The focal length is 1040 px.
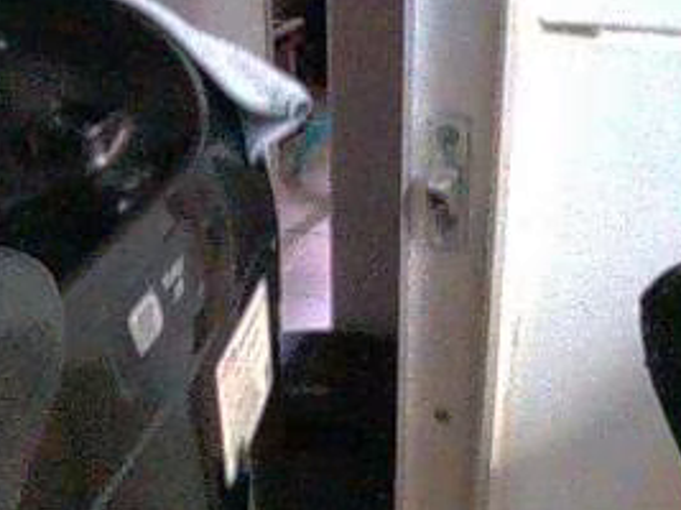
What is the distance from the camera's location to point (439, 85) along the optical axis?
0.422 meters

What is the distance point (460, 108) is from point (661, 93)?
7.8 cm

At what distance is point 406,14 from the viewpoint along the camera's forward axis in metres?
0.415

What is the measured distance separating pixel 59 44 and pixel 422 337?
20.9 cm

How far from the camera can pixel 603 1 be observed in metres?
0.397

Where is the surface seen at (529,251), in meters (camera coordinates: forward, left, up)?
(0.449, -0.080, 0.001)

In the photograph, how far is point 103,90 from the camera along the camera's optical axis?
36.6 centimetres

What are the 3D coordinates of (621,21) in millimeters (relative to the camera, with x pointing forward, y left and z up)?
(399, -107, 89)

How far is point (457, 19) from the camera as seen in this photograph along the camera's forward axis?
407 mm

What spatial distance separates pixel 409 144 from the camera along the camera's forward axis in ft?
1.436

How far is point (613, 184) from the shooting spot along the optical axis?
1.404 feet

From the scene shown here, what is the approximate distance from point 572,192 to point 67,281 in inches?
9.25

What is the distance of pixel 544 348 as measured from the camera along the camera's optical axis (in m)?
0.469

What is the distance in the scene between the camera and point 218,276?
1.156ft

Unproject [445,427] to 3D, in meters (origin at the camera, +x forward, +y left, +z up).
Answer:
(0.494, -0.048, -0.081)

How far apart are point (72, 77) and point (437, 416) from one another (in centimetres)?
23.5
